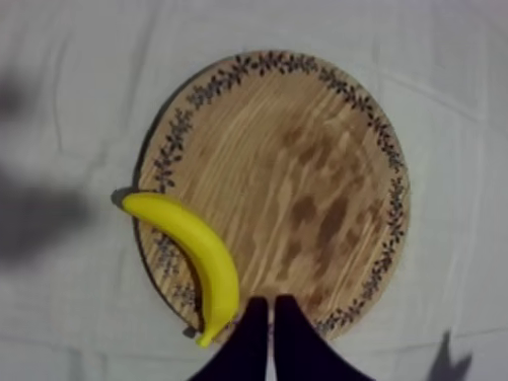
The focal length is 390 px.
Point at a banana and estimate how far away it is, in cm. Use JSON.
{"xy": [154, 208], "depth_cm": 33.1}
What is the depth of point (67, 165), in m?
0.326
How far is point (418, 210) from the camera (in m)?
0.517
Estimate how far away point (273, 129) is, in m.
0.410
